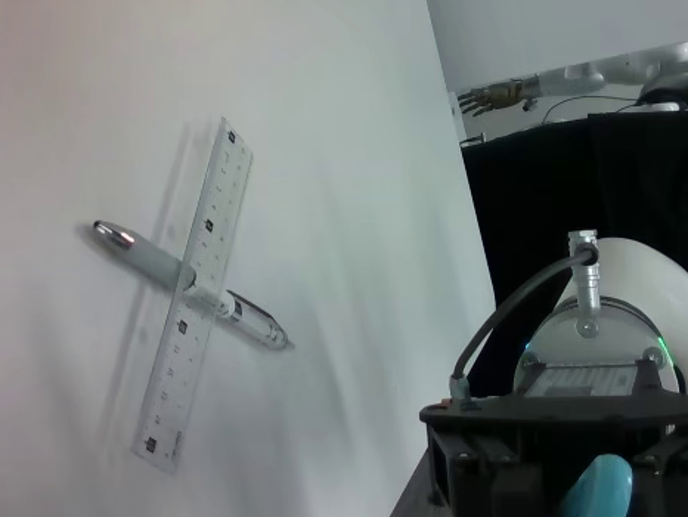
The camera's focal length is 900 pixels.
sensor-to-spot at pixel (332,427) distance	49.8 cm
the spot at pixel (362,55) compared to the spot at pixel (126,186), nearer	The spot at pixel (126,186)
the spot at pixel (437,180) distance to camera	69.5 cm
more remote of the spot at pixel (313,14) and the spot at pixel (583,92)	The spot at pixel (583,92)
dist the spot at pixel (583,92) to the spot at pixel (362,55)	172.9 cm
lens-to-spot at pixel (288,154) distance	48.8 cm
